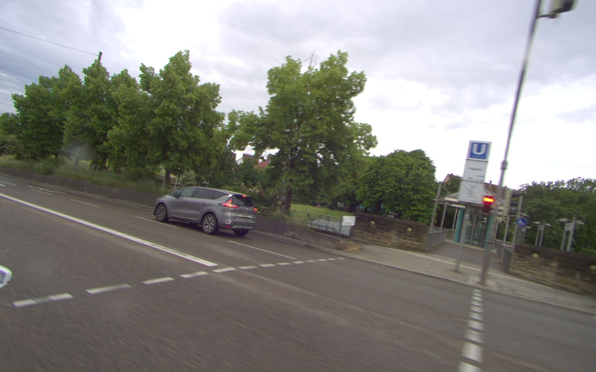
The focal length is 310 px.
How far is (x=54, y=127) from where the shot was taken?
3026 cm

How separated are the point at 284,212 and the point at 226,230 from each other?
4.69 metres

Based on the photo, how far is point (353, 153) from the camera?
13148 millimetres

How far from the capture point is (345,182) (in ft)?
50.0

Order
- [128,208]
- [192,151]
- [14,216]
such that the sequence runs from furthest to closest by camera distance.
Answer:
1. [192,151]
2. [128,208]
3. [14,216]

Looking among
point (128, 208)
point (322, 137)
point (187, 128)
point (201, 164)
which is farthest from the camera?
point (201, 164)

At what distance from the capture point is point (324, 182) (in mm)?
15089

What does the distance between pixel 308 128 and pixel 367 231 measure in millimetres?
6548

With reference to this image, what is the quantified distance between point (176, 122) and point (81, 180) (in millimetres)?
12250

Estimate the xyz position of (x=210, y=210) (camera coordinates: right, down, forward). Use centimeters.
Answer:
(-319, 55, 1102)

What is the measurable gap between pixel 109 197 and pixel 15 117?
17591 mm

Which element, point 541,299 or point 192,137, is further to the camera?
point 192,137

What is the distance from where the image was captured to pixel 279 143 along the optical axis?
13477 mm

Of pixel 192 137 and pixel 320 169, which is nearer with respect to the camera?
pixel 320 169

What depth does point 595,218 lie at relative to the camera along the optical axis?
72.2m

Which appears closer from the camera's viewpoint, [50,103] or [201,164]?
[201,164]

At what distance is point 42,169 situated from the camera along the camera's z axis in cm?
2877

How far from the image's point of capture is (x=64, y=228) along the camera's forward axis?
7788 millimetres

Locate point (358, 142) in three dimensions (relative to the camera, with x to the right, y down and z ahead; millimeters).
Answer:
(3063, -2615, 15901)

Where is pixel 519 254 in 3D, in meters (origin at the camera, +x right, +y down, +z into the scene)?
(9.86, 2.57, 13.74)

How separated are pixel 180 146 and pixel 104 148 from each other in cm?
941

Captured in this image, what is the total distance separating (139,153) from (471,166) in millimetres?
20112

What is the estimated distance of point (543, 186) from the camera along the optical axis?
7731 centimetres
